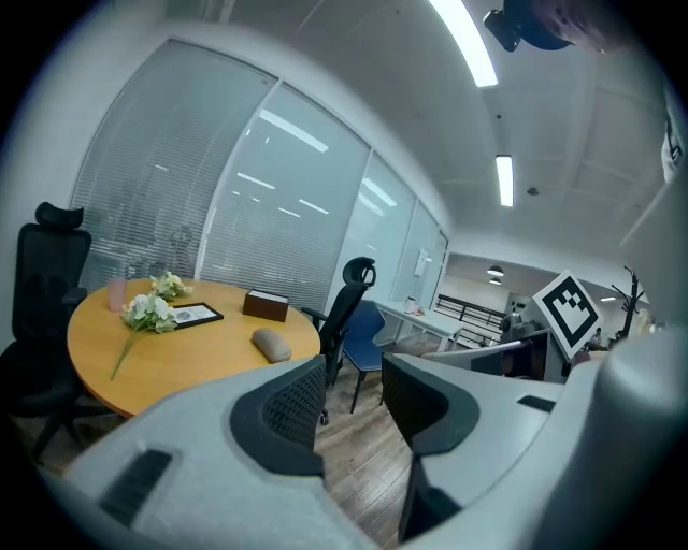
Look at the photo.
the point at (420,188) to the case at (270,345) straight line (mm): 2737
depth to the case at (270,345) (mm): 437
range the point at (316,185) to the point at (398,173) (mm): 1208
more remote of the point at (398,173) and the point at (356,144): point at (398,173)
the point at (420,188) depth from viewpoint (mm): 2228
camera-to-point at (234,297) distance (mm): 799
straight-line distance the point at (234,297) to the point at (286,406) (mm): 956
